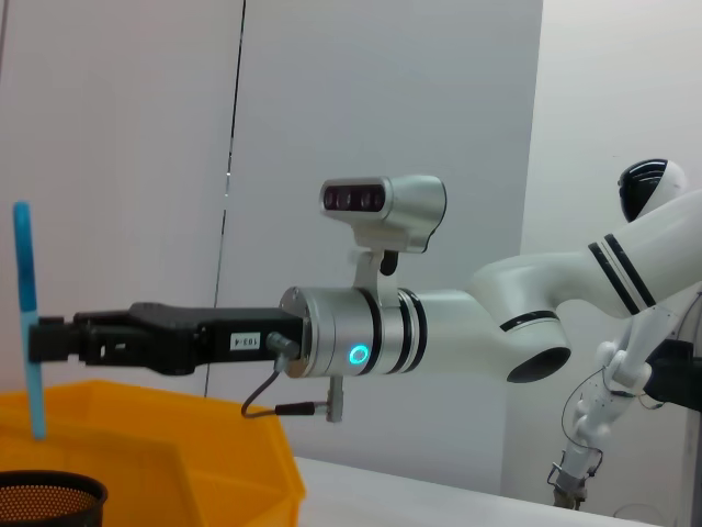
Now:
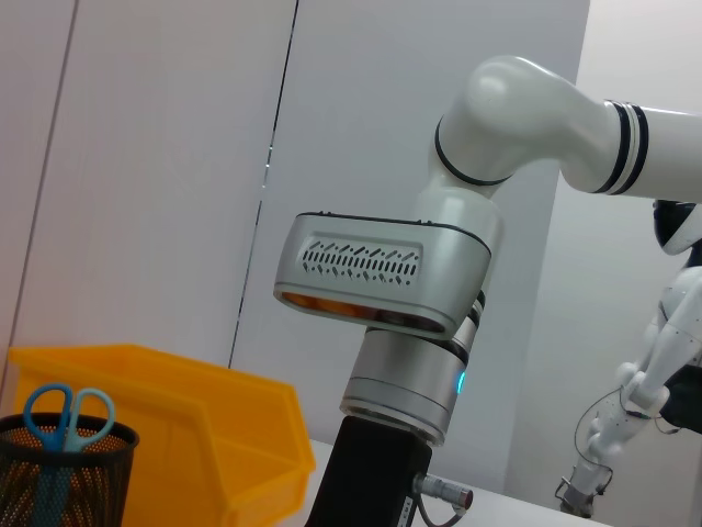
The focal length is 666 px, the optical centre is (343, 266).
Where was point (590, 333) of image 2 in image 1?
[567, 316]
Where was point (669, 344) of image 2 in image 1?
[647, 320]
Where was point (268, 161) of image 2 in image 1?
[229, 170]
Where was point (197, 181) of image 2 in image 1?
[155, 200]
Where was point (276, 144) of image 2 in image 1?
[235, 153]
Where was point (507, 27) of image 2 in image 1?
[461, 15]
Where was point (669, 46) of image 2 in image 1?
[619, 25]
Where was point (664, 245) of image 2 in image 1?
[630, 221]
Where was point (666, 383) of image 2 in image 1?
[647, 360]
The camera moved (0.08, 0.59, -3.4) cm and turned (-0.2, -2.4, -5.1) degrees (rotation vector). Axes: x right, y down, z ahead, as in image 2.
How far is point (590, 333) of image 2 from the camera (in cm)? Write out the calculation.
Same point in image 1: (567, 316)
Lens distortion: small
With the camera's turn undone = (567, 316) rotated by (0.2, 2.4, 5.1) degrees = (593, 336)
Disparity in x = 593 − 590 = 3 px, too small to triangulate
Depth by eye ≈ 238.2 cm
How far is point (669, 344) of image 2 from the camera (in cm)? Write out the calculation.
Same point in image 1: (647, 320)
Lens distortion: small
With the camera's turn undone = (647, 320) rotated by (0.2, 2.4, 5.1) degrees = (675, 347)
Disparity in x = 675 − 669 = 6 px, too small to triangulate
Depth by eye ≈ 177.0 cm
